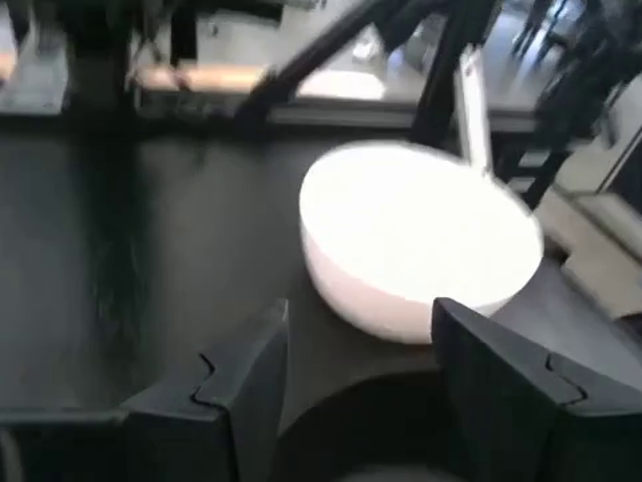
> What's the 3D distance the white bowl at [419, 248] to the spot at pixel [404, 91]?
334 millimeters
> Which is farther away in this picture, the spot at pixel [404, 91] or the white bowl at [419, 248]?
The spot at pixel [404, 91]
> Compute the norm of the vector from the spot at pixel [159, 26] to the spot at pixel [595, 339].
490 millimeters
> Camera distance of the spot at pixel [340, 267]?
252 millimeters
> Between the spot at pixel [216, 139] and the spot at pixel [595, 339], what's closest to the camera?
The spot at pixel [595, 339]
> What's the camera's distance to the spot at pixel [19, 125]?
396 millimeters
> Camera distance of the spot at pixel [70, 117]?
405 millimeters
